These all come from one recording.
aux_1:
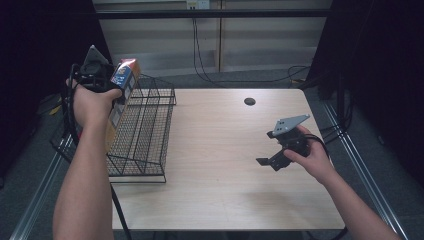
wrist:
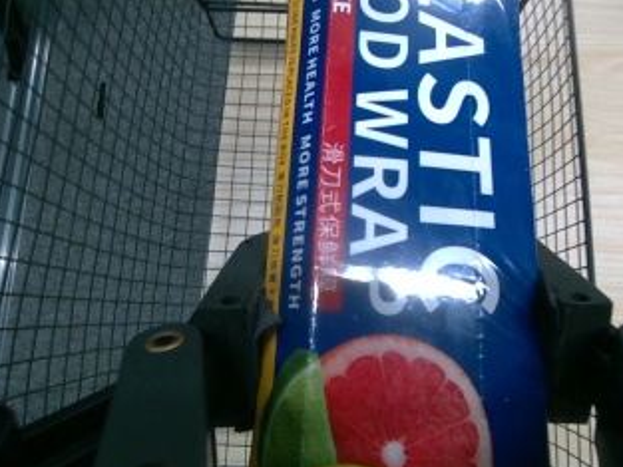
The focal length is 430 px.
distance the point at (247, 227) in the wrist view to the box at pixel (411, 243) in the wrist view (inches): 11.2
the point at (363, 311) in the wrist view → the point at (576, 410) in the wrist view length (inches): 1.7
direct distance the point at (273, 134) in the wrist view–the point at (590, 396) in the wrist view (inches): 12.9
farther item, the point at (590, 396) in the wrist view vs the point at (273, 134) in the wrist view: point at (273, 134) in the wrist view
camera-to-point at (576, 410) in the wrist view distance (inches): 2.9
